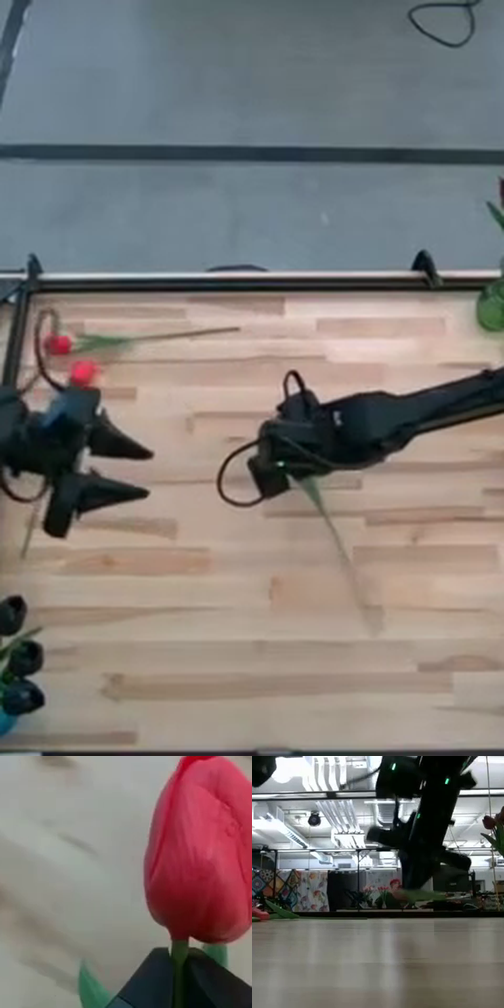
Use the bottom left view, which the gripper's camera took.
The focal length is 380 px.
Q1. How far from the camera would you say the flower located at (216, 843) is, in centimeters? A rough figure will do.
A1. Around 8 centimeters.

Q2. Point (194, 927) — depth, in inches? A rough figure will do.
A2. Around 3 inches.

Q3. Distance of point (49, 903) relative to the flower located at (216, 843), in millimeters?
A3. Around 103 millimeters.

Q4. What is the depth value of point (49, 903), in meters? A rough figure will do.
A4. Around 0.17 meters.

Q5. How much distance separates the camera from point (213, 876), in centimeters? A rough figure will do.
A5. Around 8 centimeters.

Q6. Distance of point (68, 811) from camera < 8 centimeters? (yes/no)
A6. No.

